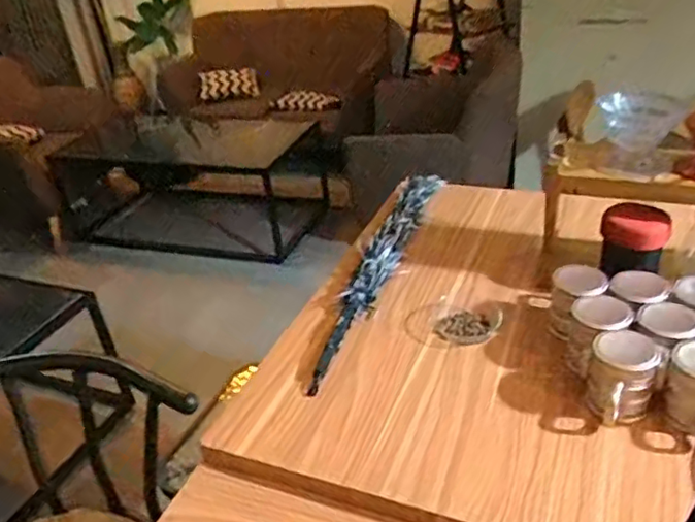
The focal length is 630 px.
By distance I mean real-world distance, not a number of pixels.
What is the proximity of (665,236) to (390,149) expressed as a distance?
1747mm

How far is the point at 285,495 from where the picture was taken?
0.740 metres

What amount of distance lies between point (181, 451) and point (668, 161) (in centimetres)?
112.6

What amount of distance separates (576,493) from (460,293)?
1.210 ft

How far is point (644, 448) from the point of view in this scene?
71.0 centimetres

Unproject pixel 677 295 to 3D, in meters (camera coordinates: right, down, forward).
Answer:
(0.421, 0.044, 0.797)

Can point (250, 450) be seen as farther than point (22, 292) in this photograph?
No

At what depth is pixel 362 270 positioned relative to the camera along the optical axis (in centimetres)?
101.6

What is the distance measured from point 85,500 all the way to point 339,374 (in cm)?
53.9

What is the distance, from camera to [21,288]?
6.774 feet

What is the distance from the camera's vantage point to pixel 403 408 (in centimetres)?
80.7

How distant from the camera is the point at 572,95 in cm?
248.4

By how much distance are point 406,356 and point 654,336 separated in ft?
1.044

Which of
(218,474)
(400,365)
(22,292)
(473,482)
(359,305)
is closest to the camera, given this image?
(473,482)

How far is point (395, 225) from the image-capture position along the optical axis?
1.129 m

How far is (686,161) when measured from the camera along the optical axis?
0.860 metres

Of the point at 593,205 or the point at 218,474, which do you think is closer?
the point at 218,474

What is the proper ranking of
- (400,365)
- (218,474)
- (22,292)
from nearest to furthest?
(218,474) < (400,365) < (22,292)

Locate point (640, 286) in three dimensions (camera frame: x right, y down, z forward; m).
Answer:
(0.383, 0.033, 0.816)

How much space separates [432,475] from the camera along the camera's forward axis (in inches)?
28.31

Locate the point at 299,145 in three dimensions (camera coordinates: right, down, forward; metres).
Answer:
(-0.218, -0.523, 2.848)

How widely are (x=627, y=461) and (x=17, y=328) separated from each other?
6.482 ft

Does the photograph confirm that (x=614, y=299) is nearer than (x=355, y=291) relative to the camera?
Yes
